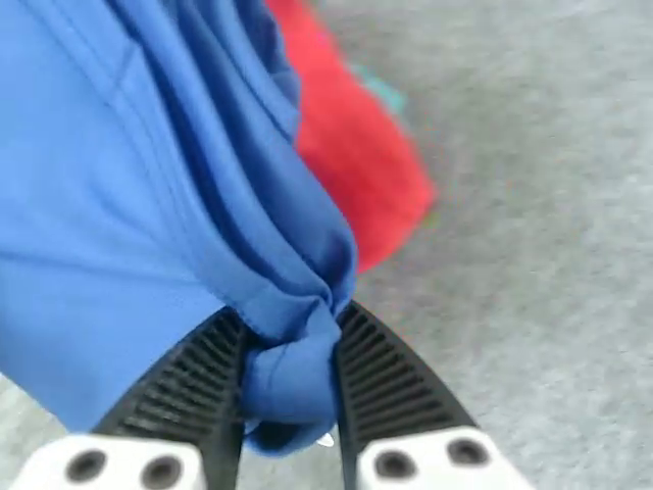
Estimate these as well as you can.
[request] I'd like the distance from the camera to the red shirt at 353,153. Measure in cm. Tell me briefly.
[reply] Estimated at 20.8 cm.
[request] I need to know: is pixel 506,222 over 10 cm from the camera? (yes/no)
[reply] Yes
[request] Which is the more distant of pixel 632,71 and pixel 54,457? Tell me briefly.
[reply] Pixel 632,71, I'd say.
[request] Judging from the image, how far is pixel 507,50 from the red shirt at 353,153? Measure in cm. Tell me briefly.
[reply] Best guess: 11.9 cm.
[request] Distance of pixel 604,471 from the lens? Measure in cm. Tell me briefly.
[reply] Depth: 26.5 cm.
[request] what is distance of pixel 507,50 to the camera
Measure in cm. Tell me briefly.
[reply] Somewhere near 25.5 cm.
